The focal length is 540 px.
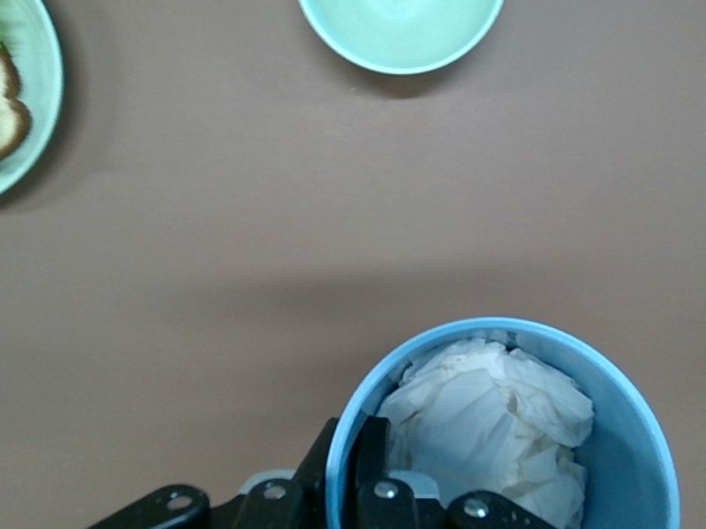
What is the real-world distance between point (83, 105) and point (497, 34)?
305 millimetres

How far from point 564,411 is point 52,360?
0.398m

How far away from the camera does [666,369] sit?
41.4 cm

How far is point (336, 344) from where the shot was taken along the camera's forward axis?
0.418 meters

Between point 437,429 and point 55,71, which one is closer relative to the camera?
point 437,429

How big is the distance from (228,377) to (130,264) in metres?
0.112

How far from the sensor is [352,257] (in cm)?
40.8

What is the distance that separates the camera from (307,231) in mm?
406

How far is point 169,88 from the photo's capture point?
394 mm

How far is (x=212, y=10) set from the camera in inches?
15.17

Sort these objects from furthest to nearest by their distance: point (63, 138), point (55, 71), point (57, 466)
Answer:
1. point (57, 466)
2. point (63, 138)
3. point (55, 71)

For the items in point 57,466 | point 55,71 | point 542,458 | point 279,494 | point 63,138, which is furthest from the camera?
point 57,466

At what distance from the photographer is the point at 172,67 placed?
1.286ft

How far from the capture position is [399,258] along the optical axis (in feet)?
1.335

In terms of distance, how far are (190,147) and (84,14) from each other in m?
0.118

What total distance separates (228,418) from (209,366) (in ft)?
0.142

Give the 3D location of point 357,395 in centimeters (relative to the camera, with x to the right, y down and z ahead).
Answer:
(0.1, 3.4, 14.2)

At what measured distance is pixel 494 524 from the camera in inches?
4.09

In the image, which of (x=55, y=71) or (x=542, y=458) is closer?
(x=542, y=458)

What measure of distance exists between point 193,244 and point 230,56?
0.140 meters

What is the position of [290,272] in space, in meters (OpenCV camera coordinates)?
(-0.046, 0.006, 0.411)

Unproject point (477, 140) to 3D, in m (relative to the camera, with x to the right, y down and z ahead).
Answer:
(0.093, -0.092, 0.393)

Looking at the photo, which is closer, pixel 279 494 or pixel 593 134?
pixel 279 494
